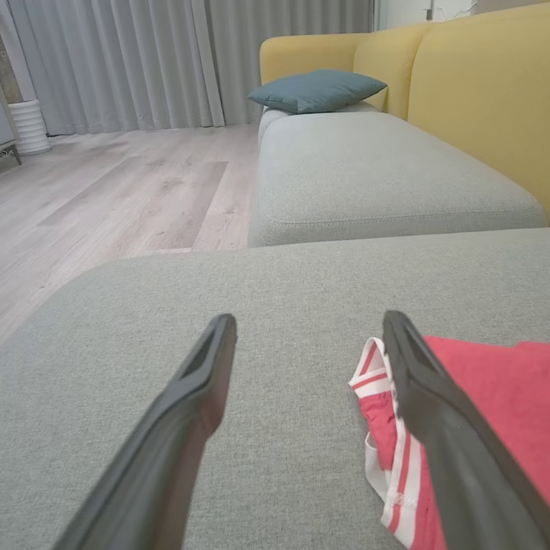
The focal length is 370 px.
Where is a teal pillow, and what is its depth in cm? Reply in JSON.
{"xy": [319, 90], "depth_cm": 158.8}
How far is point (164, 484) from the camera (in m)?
0.061
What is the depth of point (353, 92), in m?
1.634
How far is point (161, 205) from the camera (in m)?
1.712
